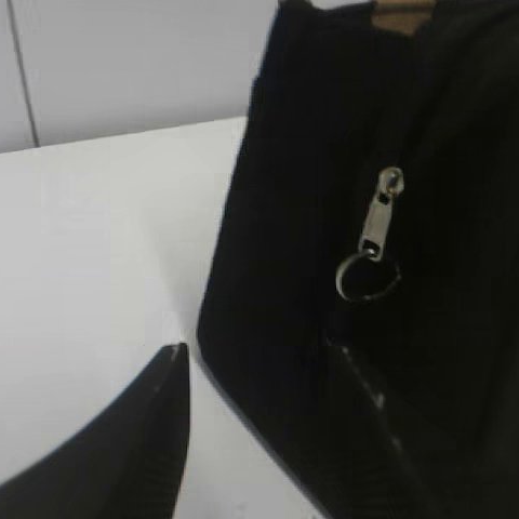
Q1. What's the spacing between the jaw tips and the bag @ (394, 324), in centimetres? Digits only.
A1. 7.4

